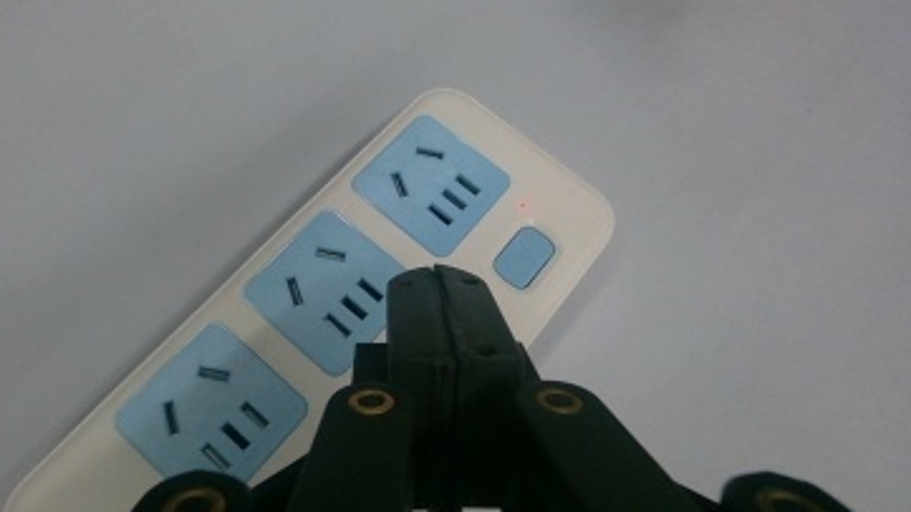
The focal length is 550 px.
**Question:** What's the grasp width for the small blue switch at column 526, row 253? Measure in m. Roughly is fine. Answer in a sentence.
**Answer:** The small blue switch at column 526, row 253 is approximately 0.01 m in width.

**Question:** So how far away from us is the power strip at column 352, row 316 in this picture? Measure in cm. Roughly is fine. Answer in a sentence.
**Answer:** The depth of the power strip at column 352, row 316 is 14 cm.

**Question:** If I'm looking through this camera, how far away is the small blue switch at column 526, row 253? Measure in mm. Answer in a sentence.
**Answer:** Relative to the camera, the small blue switch at column 526, row 253 sits at a depth of 149 mm.

